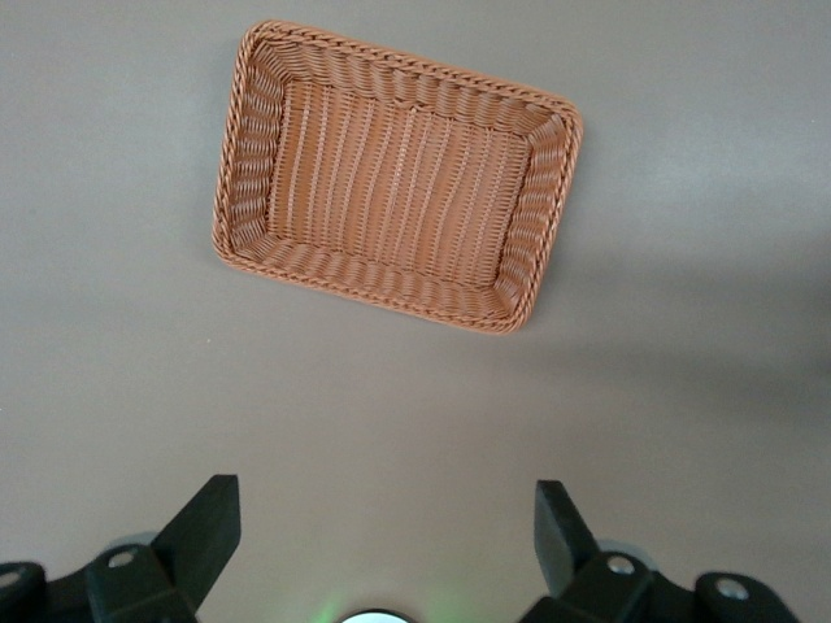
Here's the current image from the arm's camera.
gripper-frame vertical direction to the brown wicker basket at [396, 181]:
up
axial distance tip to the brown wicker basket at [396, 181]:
413 millimeters
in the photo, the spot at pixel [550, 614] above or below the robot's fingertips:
below
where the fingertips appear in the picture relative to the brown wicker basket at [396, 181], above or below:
below
